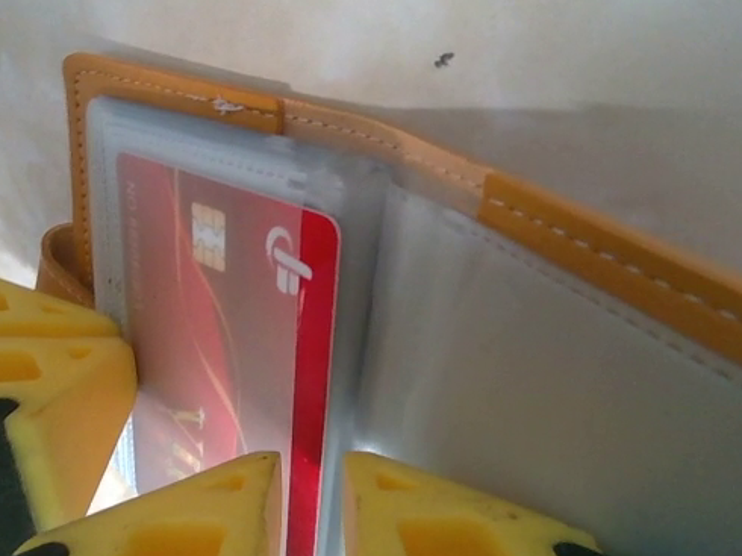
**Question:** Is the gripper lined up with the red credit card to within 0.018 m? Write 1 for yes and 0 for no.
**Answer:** 0

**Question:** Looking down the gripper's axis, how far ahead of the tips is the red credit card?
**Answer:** 0.021 m.

